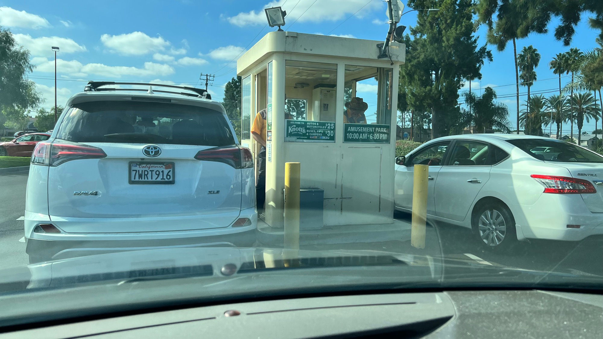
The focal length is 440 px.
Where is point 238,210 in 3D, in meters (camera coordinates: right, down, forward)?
(-0.53, 0.34, 3.70)

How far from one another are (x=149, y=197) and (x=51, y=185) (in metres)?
0.69

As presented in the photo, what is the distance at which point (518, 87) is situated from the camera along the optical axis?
3734 cm

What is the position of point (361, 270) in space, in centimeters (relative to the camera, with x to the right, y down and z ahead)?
(31, 52, 226)

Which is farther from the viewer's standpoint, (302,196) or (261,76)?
(261,76)

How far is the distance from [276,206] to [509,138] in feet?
11.0

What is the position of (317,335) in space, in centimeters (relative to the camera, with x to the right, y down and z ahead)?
(6, 59, 156)

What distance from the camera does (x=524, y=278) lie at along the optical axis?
2.25 metres

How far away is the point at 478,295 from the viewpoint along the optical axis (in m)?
2.04

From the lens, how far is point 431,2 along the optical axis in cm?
3319

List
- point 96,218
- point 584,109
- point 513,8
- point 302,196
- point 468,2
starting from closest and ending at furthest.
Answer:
1. point 96,218
2. point 302,196
3. point 513,8
4. point 468,2
5. point 584,109

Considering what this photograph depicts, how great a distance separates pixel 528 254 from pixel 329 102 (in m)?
4.13

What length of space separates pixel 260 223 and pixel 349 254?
12.8 ft

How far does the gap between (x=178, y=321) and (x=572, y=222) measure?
14.9 ft

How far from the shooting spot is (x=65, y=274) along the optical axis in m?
2.14

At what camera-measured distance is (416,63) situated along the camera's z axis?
107ft

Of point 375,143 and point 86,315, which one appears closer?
point 86,315

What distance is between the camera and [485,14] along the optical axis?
16438 millimetres

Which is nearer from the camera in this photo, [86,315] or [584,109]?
[86,315]

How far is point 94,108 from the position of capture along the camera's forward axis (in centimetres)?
355

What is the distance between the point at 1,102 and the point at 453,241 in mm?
26418

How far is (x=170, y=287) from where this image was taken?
1.89m

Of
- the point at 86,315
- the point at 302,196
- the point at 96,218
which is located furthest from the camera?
the point at 302,196
